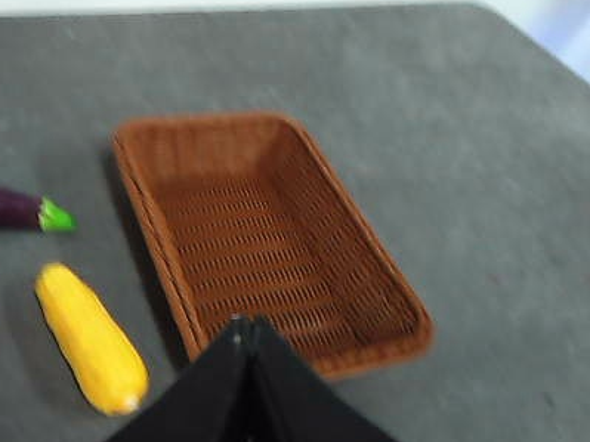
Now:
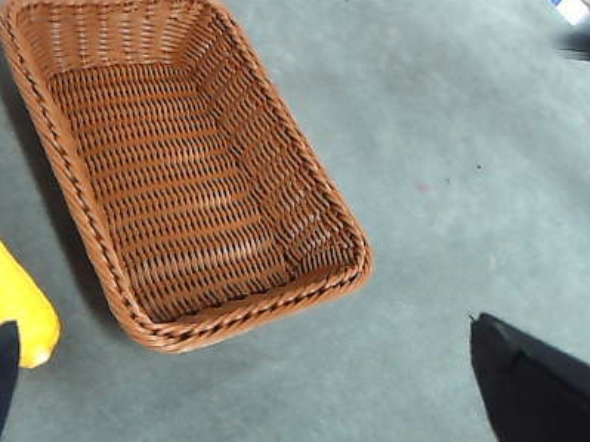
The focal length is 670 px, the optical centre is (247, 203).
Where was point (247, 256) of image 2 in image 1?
[318, 331]
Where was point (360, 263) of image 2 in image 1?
[420, 334]
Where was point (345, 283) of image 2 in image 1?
[406, 351]
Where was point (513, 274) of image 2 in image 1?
out of view
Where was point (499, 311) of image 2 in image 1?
[580, 396]
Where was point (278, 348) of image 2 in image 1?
hidden
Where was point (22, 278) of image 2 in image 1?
[118, 334]
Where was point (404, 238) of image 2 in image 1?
[476, 324]
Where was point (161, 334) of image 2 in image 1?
hidden
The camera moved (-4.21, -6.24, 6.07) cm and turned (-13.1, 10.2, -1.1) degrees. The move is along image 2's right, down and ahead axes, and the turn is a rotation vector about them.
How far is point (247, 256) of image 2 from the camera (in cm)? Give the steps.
Same point in image 1: (318, 331)
Lens distortion: small
Corrected for the turn = (318, 331) rotated by (13.1, -10.2, 1.1) degrees = (197, 176)
Shift in y = 176 - 256 = -80 px
Pixels from centre = 176 - 203 = -27 px
Depth = (focal length · move down - pixels from centre · move ahead) / shift = (670 · (-6.24) - (-27) · 6.07) / (-80) = (-4180.8 - (-163.89)) / (-80) = -4016.91 / (-80) = 50.2 cm
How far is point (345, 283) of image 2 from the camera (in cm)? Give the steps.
Same point in image 1: (406, 351)
Lens distortion: small
Corrected for the turn = (406, 351) rotated by (13.1, -10.2, 1.1) degrees = (280, 195)
Shift in y = 195 - 283 = -88 px
Pixels from centre = 195 - 203 = -8 px
Depth = (focal length · move down - pixels from centre · move ahead) / shift = (670 · (-6.24) - (-8) · 6.07) / (-88) = (-4180.8 - (-48.56)) / (-88) = -4132.24 / (-88) = 47.0 cm
